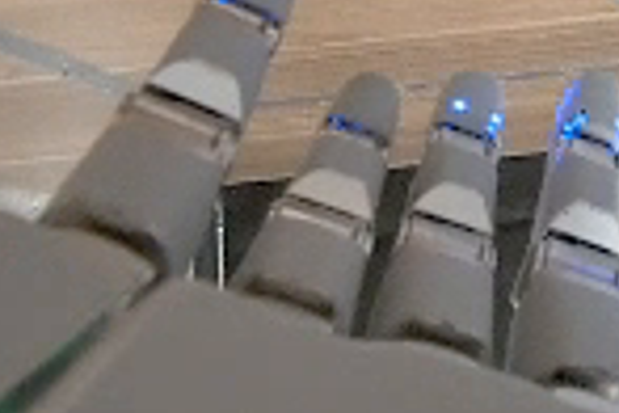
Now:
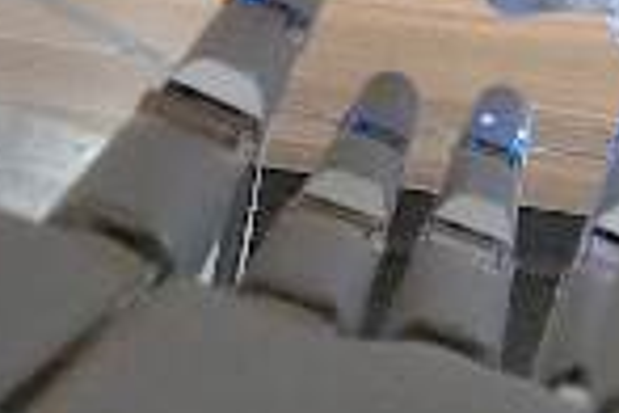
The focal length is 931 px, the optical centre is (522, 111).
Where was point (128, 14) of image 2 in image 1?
[62, 27]
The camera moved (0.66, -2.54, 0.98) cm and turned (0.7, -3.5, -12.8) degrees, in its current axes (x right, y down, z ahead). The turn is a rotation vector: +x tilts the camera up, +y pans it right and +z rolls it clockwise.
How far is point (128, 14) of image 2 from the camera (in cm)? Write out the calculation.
Same point in image 1: (62, 27)
Lens distortion: small, but non-square pixels can throw off triangulation
Depth ≈ 33.6 cm
